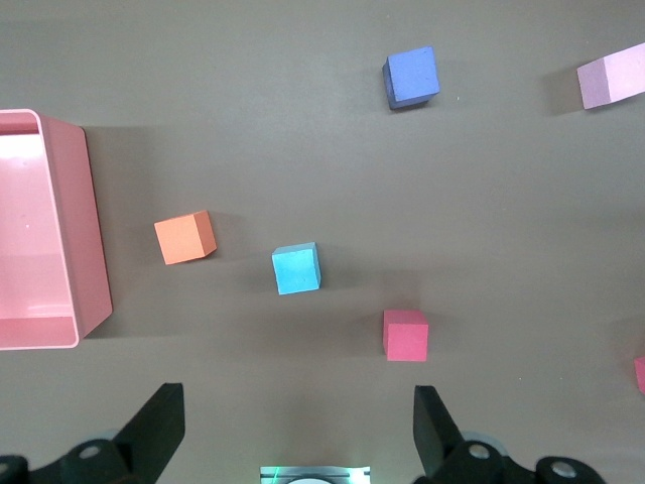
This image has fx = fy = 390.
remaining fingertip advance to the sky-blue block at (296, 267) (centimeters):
39
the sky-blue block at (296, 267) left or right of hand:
left
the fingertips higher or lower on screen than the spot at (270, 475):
higher
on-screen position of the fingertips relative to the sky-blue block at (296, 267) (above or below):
below
